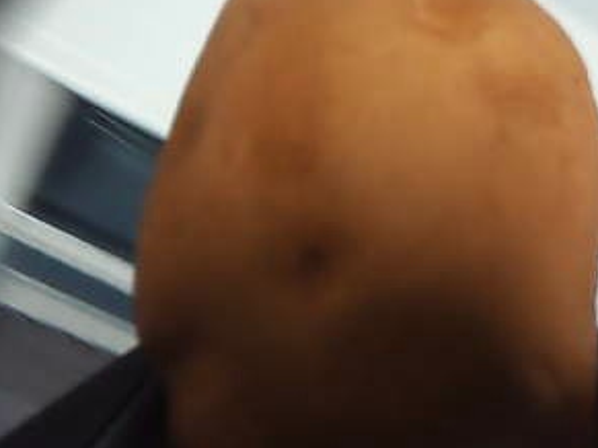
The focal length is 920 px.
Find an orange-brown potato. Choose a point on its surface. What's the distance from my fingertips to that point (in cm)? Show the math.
Where the fingertips would meet: at (389, 348), depth ~ 13.4 cm
Orange-brown potato: at (377, 222), depth ~ 9.3 cm
Ahead = object depth - fingertip depth = 9.3 - 13.4 = -4.1 cm
Right of the fingertips ~ -0.1 cm
Down from the fingertips ~ -2.0 cm
Distance = sqrt(ahead**2 + right**2 + down**2) = sqrt((-4.1)**2 + (-0.1)**2 + (-2.0)**2) = 4.6 cm
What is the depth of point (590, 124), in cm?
11.1
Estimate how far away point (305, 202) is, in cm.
9.4
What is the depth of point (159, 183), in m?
0.109
